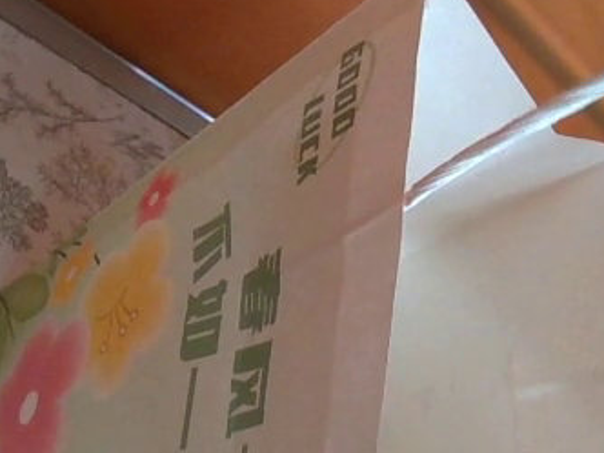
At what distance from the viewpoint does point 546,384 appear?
20.7 cm

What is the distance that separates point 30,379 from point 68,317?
2.7 centimetres

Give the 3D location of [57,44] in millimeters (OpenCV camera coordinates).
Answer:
(-143, -106, 423)

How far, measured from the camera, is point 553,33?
0.433m

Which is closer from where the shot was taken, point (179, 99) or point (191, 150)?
point (191, 150)

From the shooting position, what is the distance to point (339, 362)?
0.408ft

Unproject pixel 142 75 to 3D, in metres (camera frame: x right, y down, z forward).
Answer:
(-0.104, -0.097, 0.469)

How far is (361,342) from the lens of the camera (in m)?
0.121

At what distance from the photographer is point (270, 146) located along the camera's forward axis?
0.600 ft

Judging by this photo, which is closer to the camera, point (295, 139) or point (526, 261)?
point (295, 139)

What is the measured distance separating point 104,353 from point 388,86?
11.8 cm

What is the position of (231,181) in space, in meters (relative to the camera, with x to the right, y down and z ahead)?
(-0.019, -0.012, 0.194)

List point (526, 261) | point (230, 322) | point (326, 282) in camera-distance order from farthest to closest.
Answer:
1. point (526, 261)
2. point (230, 322)
3. point (326, 282)

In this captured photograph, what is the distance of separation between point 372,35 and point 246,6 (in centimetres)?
28.6

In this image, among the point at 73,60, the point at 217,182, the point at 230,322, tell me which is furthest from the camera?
the point at 73,60

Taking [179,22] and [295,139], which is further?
[179,22]

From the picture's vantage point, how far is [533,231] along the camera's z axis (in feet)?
0.736

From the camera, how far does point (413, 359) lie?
233 millimetres

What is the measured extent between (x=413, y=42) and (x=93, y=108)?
0.304 metres

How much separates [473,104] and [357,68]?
0.031 m

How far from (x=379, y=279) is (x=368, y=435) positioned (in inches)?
1.09

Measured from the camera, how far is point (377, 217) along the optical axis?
13.3cm

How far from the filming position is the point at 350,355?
0.402 ft
